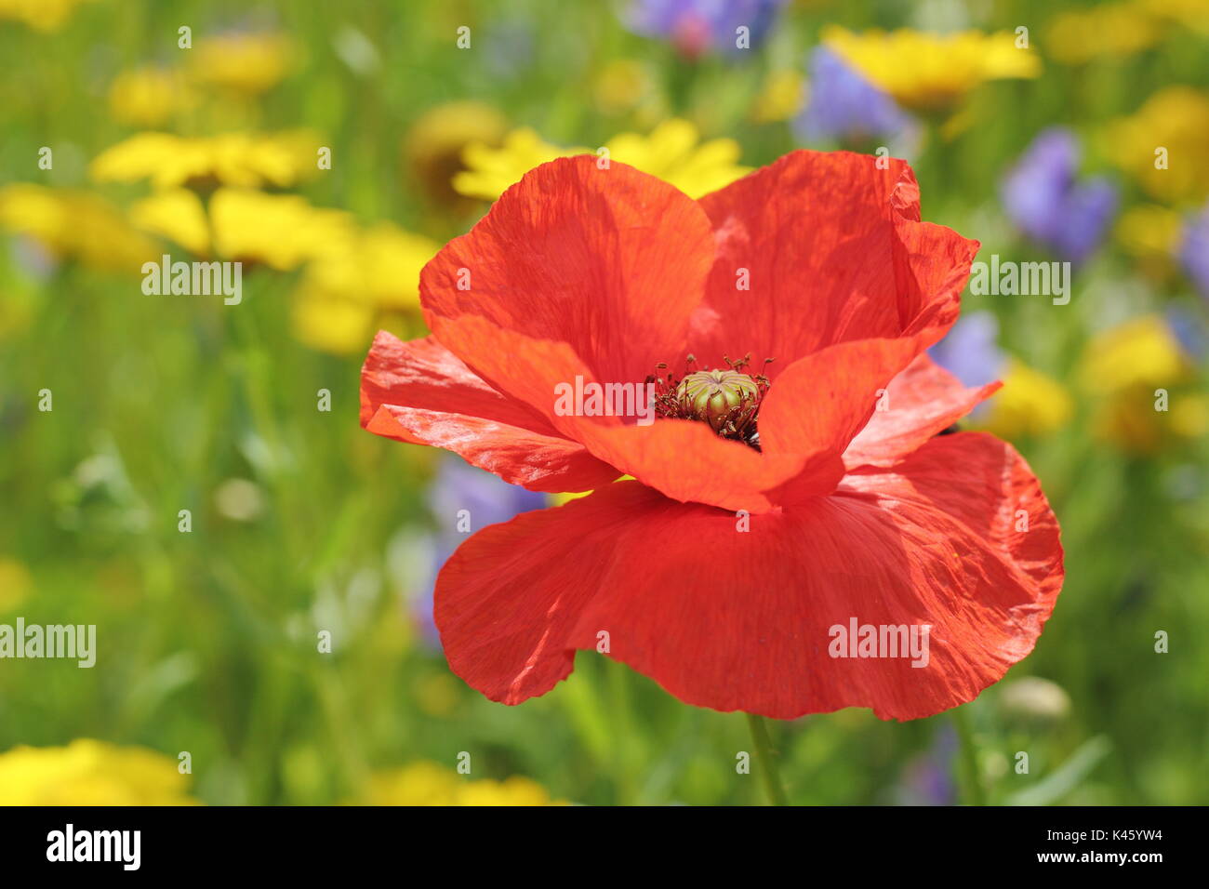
From this vantage point, how far off is the surface at (367, 708)?
Answer:
About 35.3 cm.
From this vantage point, how far off is the ring of stamens at (713, 397)?
Answer:
About 19.5 cm.
From this vantage point, how far off is the blurred yellow flower at (625, 148)?
Answer:
About 27.9 cm.
From this vantage point, how far off is the poppy seed capsule at (714, 394)?
Answer:
About 19.5 cm.
From this vantage point, how far off is the surface at (861, 546)?
Answer:
About 18.1 cm.
From this vantage point, how far off is the surface at (819, 670)?
Answer:
About 17.0 cm.
Range to the surface at (515, 546)?
Answer:
About 18.5 cm.
